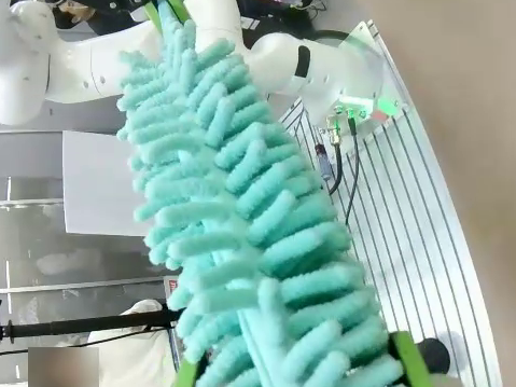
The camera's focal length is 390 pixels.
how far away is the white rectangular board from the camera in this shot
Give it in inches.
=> 30.5 inches
